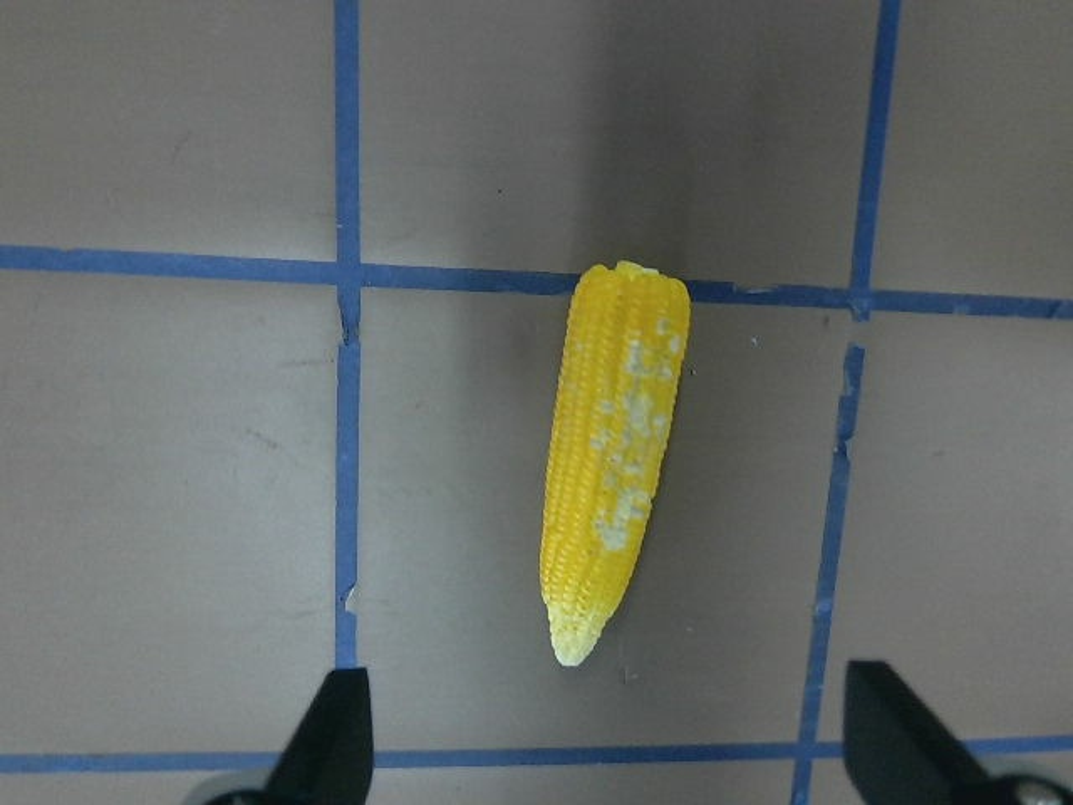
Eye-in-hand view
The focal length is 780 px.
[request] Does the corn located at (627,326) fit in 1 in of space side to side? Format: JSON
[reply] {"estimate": false}
